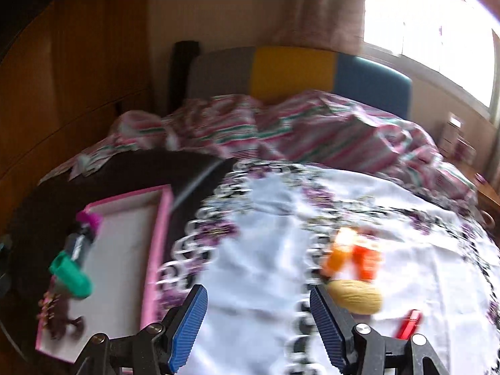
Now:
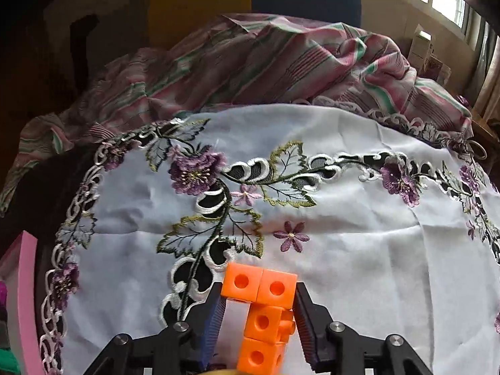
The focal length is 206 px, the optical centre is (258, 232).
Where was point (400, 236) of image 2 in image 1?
[419, 246]
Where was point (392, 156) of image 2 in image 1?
[417, 211]
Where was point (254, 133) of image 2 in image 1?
[347, 186]
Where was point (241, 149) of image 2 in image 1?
[341, 193]
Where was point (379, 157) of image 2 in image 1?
[411, 210]
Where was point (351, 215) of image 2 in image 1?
[395, 233]
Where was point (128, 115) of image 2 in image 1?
[241, 146]
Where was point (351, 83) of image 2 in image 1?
[398, 165]
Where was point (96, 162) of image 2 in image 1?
[234, 169]
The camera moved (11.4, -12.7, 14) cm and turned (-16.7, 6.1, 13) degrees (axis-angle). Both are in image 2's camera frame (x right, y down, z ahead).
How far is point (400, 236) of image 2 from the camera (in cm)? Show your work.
Match in image 1: (419, 246)
Lens distortion: too large to triangulate
Depth by eye: about 16.4 cm
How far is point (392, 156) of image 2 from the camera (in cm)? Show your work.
Match in image 1: (417, 211)
Lens distortion: too large to triangulate
Depth by eye: about 19.9 cm
